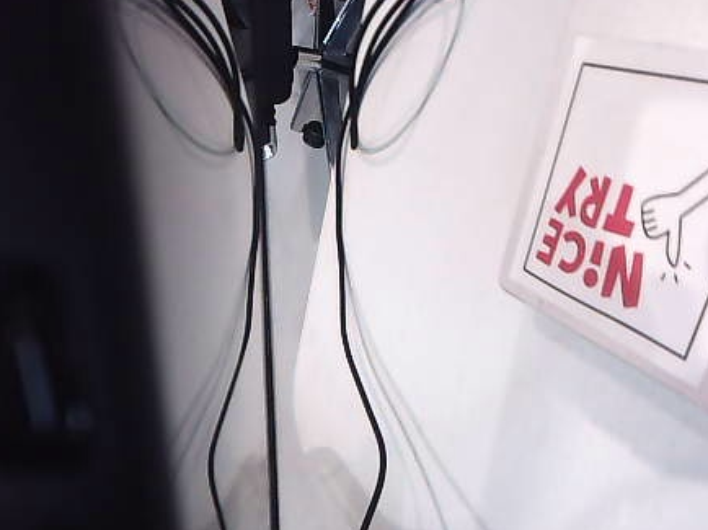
**Question:** Estimate the distance between the camera and the point at (668, 72). I need it in centimeters.
**Answer:** around 23.5 centimeters

**Question:** Is the camera more than 340 centimeters away from the point at (317, 183)?
**Answer:** no

**Question:** What's the depth to the point at (526, 141), in centimeters?
**Answer:** around 31.5 centimeters

**Question:** Which is farther away in this picture, the point at (501, 70) or the point at (699, 421)?
**Answer:** the point at (501, 70)

